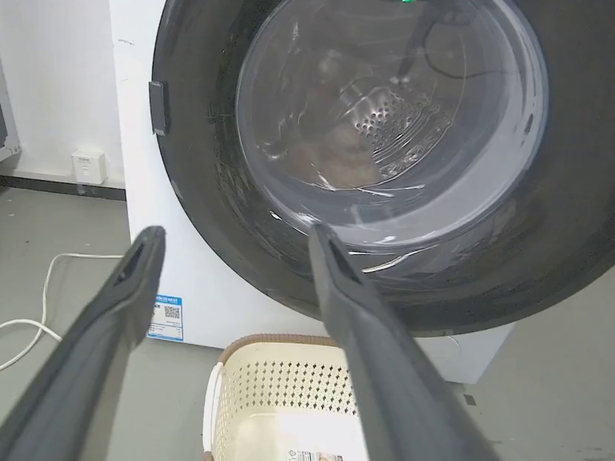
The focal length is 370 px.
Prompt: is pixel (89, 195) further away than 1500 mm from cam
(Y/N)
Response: N.

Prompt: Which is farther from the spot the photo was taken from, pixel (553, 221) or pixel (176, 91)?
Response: Pixel (553, 221).

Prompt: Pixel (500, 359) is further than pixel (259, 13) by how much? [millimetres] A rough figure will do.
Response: 432 mm.

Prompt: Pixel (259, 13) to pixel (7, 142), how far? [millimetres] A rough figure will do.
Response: 1042 mm.

